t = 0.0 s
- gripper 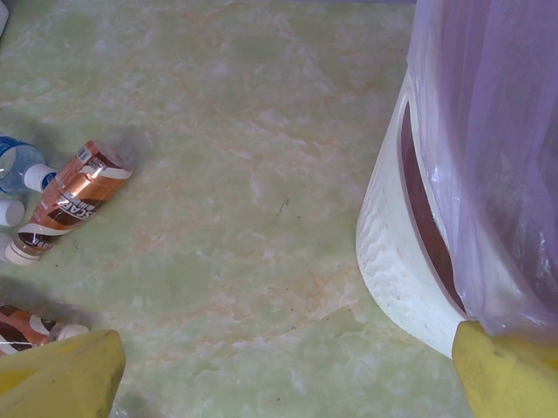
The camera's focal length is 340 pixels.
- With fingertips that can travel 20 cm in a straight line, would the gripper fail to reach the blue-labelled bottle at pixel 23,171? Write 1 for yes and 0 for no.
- 1
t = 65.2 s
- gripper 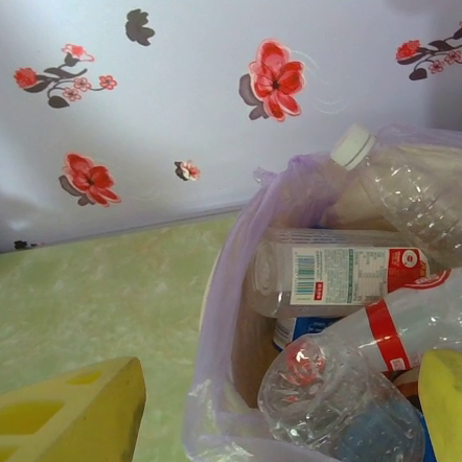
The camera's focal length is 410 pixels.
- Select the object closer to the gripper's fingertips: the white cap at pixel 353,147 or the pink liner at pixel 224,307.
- The pink liner.
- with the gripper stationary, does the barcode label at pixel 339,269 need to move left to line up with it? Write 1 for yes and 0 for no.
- 1
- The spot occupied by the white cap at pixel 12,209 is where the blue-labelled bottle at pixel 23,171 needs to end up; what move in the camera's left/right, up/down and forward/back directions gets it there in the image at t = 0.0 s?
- Left 2.1 cm, down 4.3 cm and forward 1.0 cm.
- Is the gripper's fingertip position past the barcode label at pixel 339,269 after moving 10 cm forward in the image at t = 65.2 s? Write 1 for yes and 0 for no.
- 0
